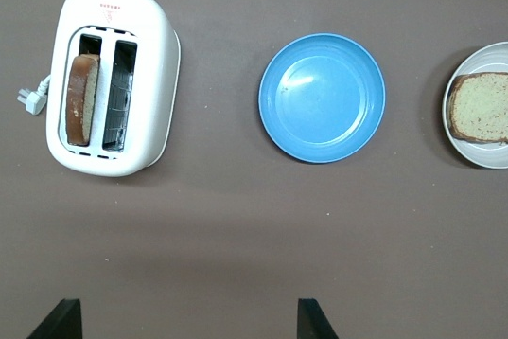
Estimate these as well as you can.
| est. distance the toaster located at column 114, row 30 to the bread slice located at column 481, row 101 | 0.558 m. |
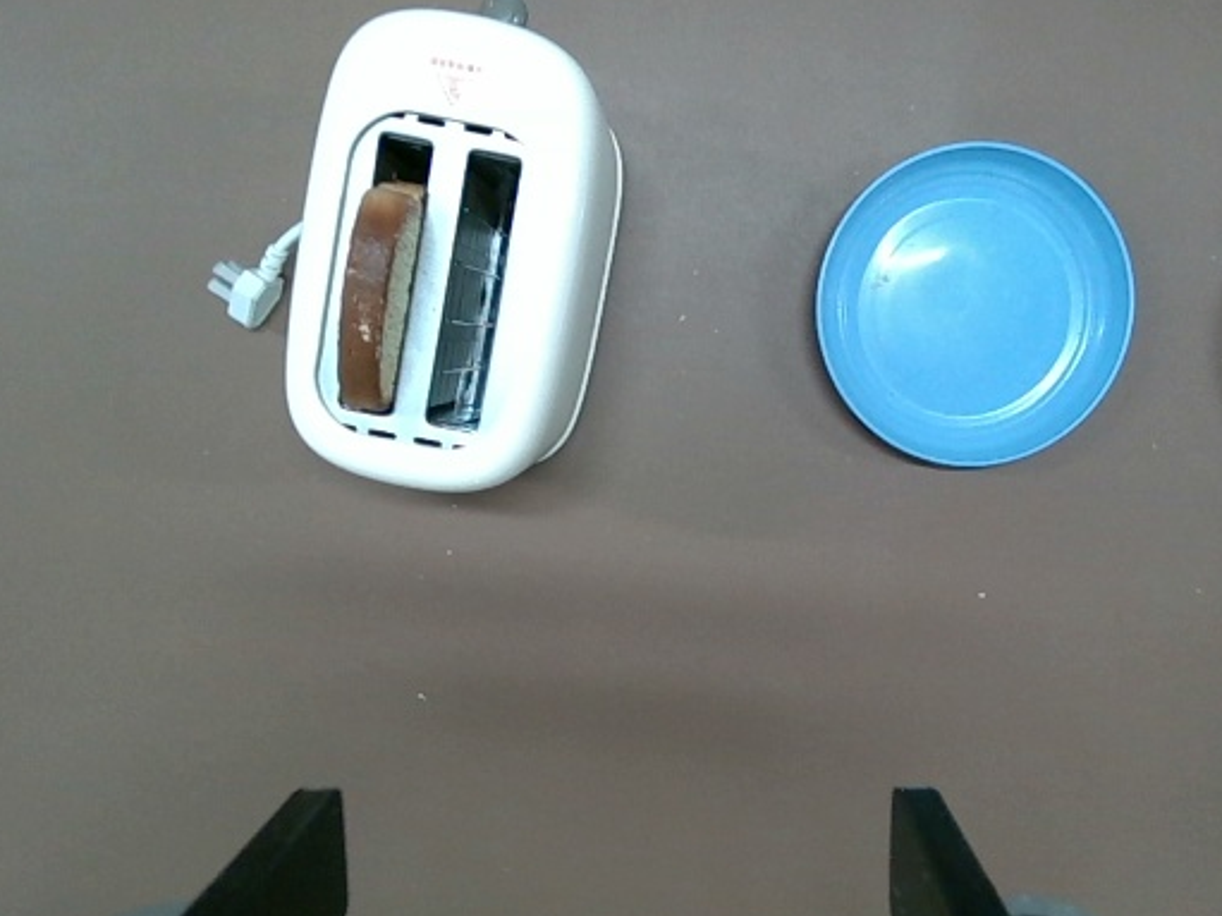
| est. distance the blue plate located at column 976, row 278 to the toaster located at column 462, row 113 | 0.333 m. |
